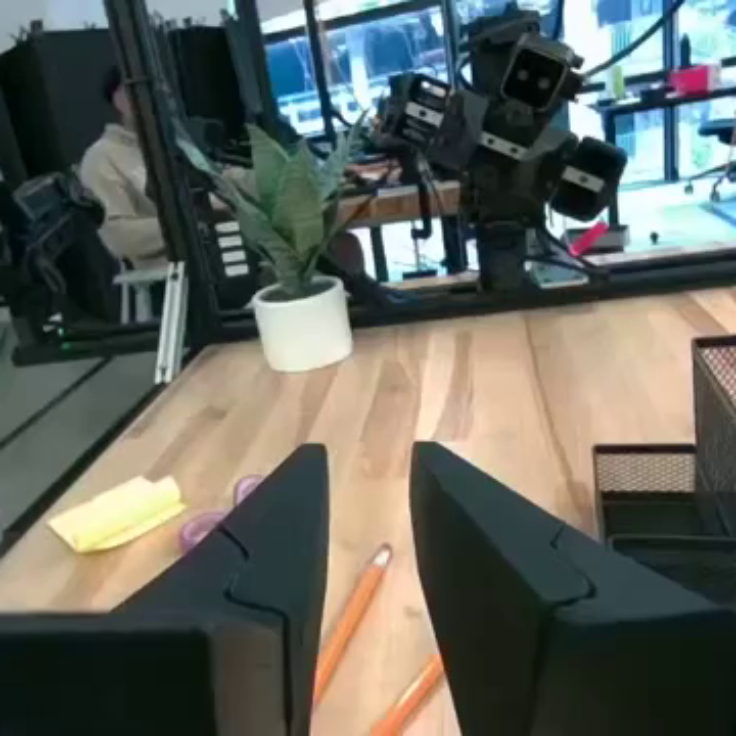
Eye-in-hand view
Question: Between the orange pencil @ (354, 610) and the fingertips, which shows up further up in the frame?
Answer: the fingertips

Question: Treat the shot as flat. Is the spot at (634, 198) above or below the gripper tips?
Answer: above

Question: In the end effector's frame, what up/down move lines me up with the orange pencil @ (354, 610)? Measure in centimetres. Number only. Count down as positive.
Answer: 17.8

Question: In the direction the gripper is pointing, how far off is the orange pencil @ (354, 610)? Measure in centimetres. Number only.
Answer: 17.9

